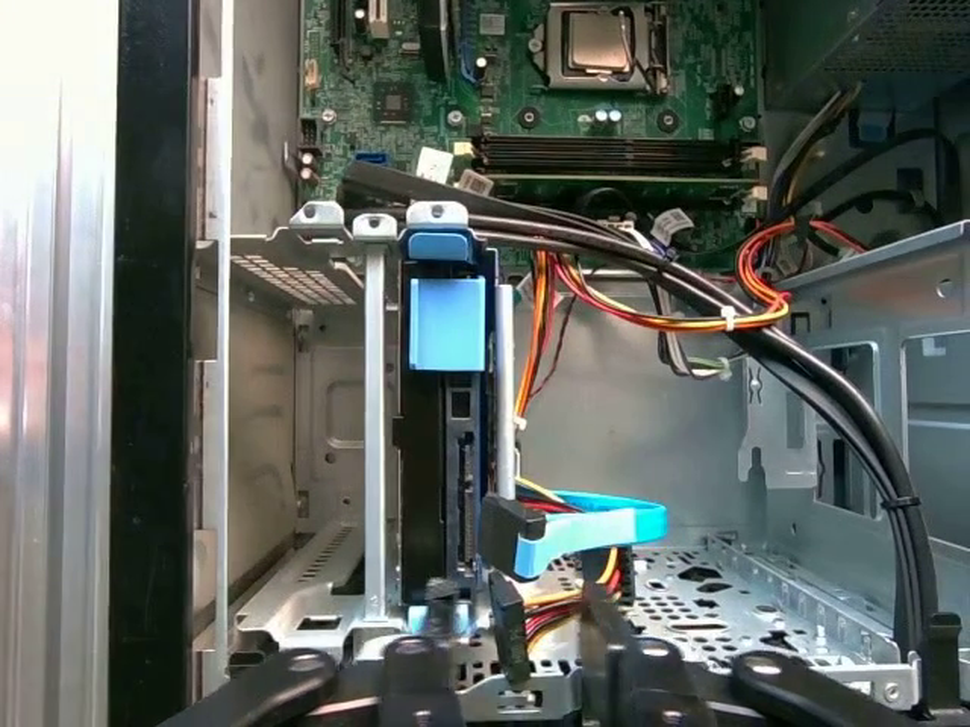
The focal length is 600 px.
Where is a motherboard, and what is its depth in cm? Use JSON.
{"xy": [597, 109], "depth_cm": 31.5}
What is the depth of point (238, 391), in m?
0.234
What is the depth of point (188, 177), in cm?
15.1
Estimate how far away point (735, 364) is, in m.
0.314
